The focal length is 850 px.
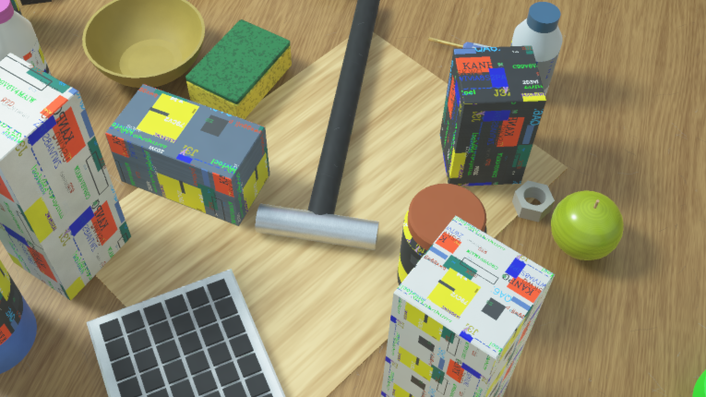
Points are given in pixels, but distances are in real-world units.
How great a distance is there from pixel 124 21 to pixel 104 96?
0.09m

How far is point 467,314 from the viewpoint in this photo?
0.51 m

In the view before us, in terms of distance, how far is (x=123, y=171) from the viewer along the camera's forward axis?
79.7 cm

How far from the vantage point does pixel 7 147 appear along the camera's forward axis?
58.4 cm

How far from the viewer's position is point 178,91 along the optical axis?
886mm

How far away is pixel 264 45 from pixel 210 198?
0.19 meters

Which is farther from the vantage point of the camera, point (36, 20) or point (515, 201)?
point (36, 20)

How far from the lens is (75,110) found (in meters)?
0.62

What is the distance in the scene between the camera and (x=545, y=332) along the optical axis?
2.417ft

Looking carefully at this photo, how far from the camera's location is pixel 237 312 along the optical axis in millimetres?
722

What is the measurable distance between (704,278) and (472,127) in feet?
0.82

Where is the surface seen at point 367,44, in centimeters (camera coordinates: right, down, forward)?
(1.6, -16.3, 89.9)

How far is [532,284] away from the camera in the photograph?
1.725ft

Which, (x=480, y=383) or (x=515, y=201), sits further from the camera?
(x=515, y=201)

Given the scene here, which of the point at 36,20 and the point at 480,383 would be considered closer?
the point at 480,383

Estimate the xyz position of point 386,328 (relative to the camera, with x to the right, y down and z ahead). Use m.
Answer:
(0.029, 0.112, 0.733)

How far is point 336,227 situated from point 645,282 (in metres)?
0.28
